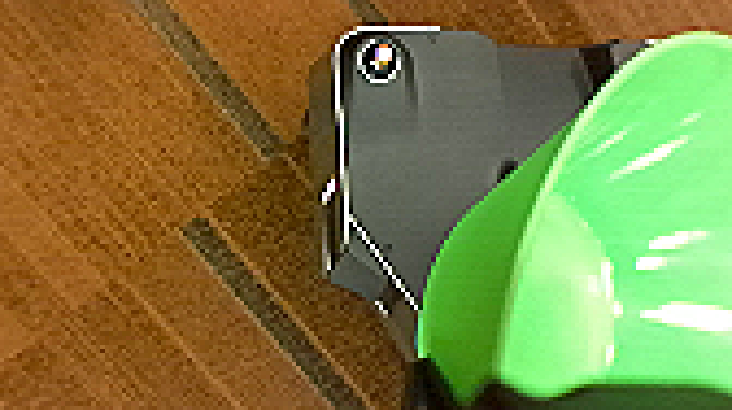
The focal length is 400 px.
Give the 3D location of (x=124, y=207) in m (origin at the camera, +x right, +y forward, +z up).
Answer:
(-0.419, 0.685, -0.003)

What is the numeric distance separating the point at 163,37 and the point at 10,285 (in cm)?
49.0

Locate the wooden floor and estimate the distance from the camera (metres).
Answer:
(132,220), 0.687 metres

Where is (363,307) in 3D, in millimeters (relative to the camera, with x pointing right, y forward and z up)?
(-4, 764, -198)

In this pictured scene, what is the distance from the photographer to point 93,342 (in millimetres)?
665

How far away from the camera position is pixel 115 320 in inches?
26.51

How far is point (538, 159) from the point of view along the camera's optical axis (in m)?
0.129

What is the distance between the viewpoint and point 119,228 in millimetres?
682

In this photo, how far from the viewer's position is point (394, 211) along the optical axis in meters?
0.465

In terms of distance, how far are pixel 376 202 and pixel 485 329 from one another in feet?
1.163

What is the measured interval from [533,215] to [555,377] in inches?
3.92

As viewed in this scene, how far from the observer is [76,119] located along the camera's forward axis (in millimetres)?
678

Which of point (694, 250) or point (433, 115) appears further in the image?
point (433, 115)

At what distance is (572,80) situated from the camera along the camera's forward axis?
57.4 centimetres

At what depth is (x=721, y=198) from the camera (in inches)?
6.49

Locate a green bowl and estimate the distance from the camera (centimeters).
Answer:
(590, 242), 18.0 centimeters

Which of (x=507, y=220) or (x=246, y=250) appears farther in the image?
(x=246, y=250)

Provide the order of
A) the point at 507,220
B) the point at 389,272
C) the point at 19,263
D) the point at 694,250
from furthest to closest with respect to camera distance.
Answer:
the point at 19,263, the point at 389,272, the point at 694,250, the point at 507,220

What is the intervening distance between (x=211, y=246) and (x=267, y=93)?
0.984 feet
